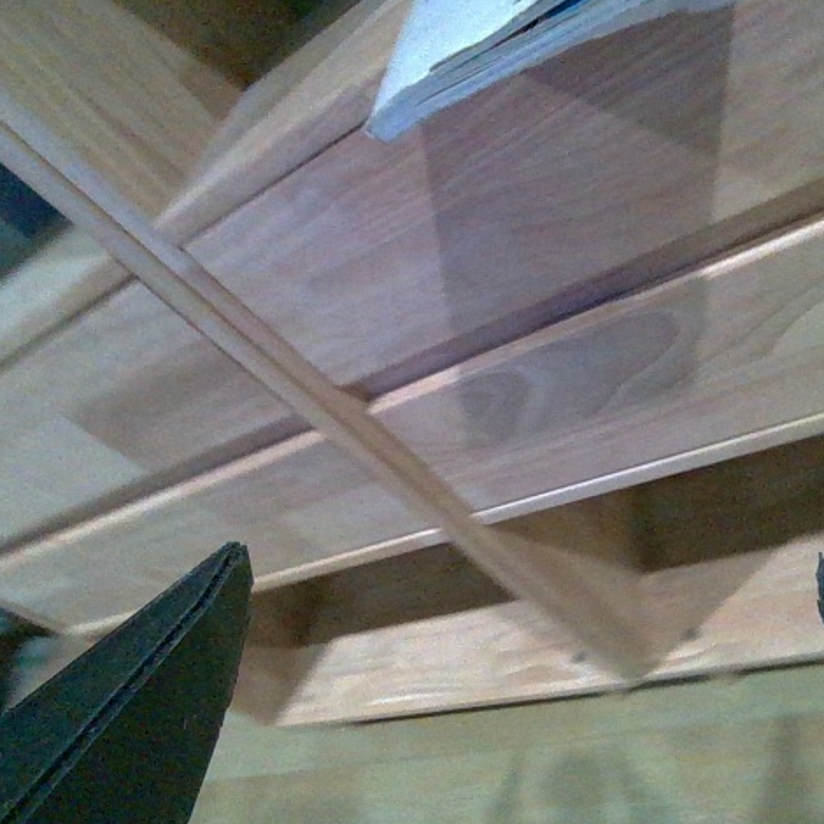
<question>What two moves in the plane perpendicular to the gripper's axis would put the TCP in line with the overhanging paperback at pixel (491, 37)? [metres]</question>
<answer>left by 0.003 m, then up by 0.063 m</answer>
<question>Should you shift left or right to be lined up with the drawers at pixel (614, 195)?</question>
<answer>right</answer>
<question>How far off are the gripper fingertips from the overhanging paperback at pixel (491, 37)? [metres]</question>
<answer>0.157 m</answer>
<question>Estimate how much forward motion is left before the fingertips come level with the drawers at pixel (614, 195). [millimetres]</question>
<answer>265 mm</answer>
